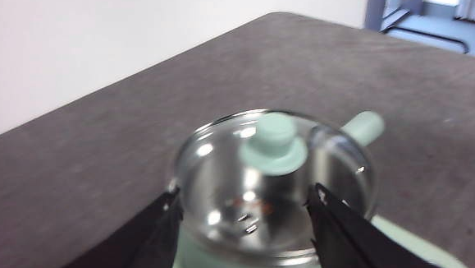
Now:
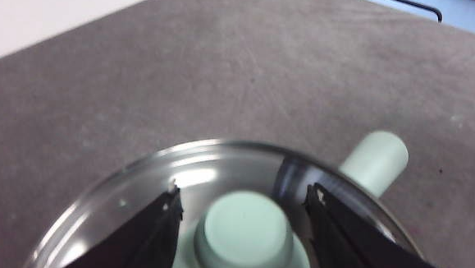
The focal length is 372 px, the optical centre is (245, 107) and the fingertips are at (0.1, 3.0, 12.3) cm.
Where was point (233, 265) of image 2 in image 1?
[270, 133]
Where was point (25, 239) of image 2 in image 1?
[138, 194]
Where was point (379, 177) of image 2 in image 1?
[362, 134]
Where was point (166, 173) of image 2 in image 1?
[236, 128]
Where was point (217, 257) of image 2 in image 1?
[263, 131]
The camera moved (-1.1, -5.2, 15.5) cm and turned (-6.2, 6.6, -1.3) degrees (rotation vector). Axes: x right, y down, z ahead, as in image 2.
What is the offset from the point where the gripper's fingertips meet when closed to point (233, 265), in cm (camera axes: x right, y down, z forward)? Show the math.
Same point in image 1: (270, 133)
Lens distortion: small
Without the rotation = (270, 133) rotated by (6.2, -6.6, 1.3) degrees = (227, 93)
Shift in y = 93 - 265 = -172 px
Pixels from centre = 93 - 107 = -14 px
Depth = (focal length · move down - pixels from centre · move ahead) / shift = (372 · (-5.2) - (-14) · 15.5) / (-172) = (-1934.4 - (-217)) / (-172) = -1717.4 / (-172) = 10.0 cm
Right of the camera = (x - centre x) · depth / focal length = (233 - 245) · 10.0 / 372 = -0.3 cm
Down from the camera = (y - centre y) · depth / focal length = (265 - 107) · 10.0 / 372 = 4.2 cm
Offset = (right, down, depth) - fingertips = (-0.3, 4.2, 10.0) - (0.1, 3.0, 12.3) = (-0.4, 1.2, -2.3) cm
If I closed now, would that point be between the fingertips? maybe
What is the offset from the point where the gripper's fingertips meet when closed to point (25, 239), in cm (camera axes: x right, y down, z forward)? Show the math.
Same point in image 1: (138, 194)
Lens distortion: small
Without the rotation = (138, 194) rotated by (6.2, -6.6, 1.3) degrees = (91, 152)
Shift in y = 152 - 239 = -87 px
Pixels from centre = 152 - 107 = 45 px
Depth = (focal length · move down - pixels from centre · move ahead) / shift = (372 · (-5.2) - 45 · 15.5) / (-87) = (-1934.4 - 697.5) / (-87) = -2631.9 / (-87) = 30.3 cm
Right of the camera ≈ -17.8 cm
Down from the camera ≈ 10.7 cm
Offset = (right, down, depth) - fingertips = (-17.8, 10.7, 30.3) - (0.1, 3.0, 12.3) = (-17.9, 7.7, 18.0) cm
If I closed now, would that point be between the fingertips? no
